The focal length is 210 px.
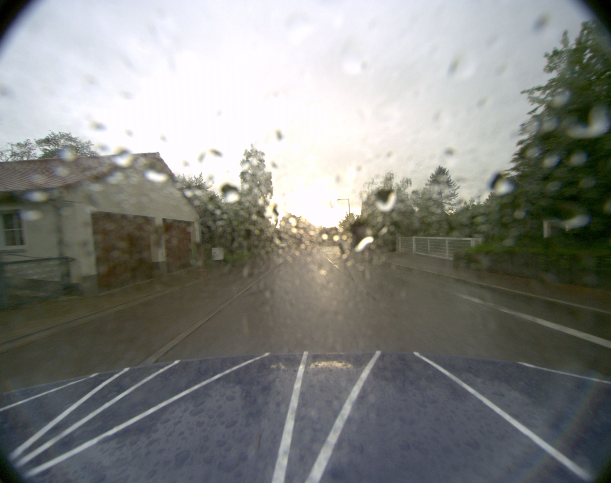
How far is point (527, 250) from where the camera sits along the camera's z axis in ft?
25.1

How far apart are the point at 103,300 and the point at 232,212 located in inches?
463

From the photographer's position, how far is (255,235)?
66.6ft

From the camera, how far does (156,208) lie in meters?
9.88

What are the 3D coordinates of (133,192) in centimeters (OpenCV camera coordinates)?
(-691, -205, 856)

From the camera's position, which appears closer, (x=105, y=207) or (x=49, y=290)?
(x=49, y=290)

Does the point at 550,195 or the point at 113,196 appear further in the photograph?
the point at 113,196

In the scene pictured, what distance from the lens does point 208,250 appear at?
1468 cm

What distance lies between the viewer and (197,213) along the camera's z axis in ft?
44.0

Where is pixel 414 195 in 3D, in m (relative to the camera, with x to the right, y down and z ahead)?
(15.24, -6.79, 30.18)

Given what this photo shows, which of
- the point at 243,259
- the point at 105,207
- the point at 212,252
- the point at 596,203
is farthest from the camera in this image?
the point at 243,259

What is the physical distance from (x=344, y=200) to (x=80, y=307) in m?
31.6

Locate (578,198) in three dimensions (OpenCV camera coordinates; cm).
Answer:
(725, -121, 572)

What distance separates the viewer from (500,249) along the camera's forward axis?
838 cm

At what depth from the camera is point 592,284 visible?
5282mm

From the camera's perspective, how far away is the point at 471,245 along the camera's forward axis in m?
10.9

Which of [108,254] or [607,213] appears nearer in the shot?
[607,213]

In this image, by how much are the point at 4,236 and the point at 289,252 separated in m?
26.6

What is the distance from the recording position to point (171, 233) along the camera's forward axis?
11369 mm

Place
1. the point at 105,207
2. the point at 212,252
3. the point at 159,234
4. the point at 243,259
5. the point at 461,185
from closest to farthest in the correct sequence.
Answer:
the point at 105,207 → the point at 159,234 → the point at 212,252 → the point at 243,259 → the point at 461,185

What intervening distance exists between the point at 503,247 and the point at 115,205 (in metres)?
14.6

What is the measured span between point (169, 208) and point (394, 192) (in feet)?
96.4

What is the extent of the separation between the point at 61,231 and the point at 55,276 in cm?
129
